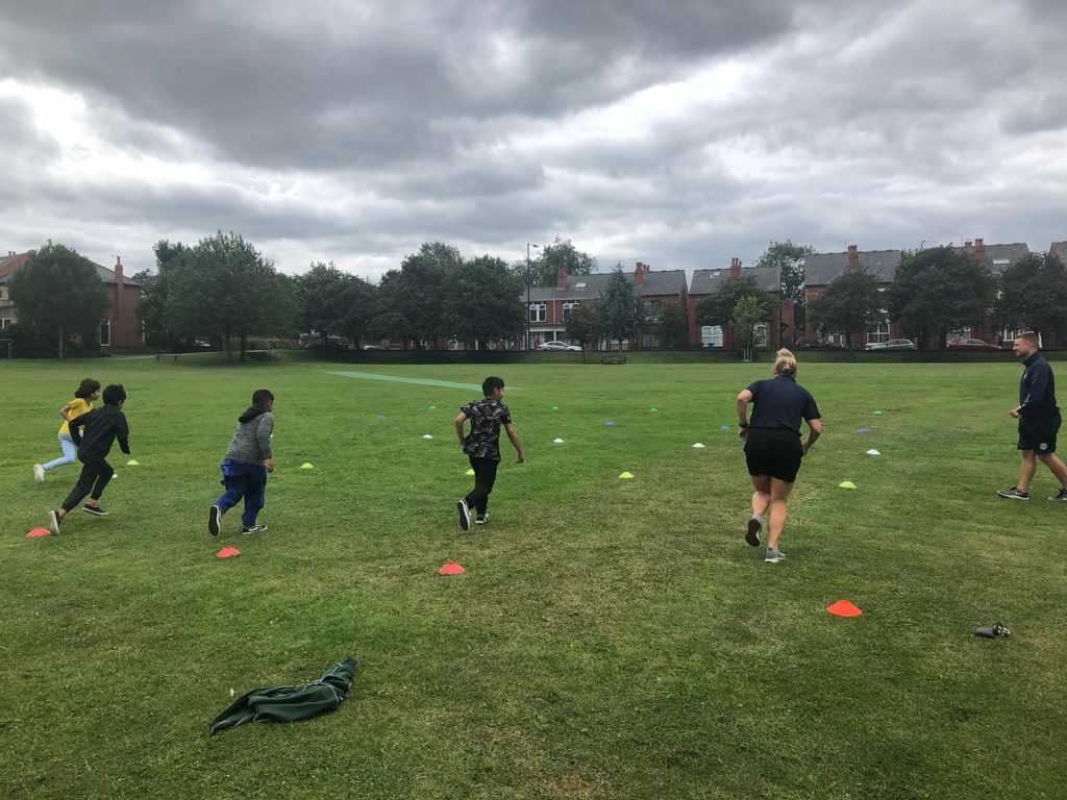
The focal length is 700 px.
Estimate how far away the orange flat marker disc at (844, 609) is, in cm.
535.9
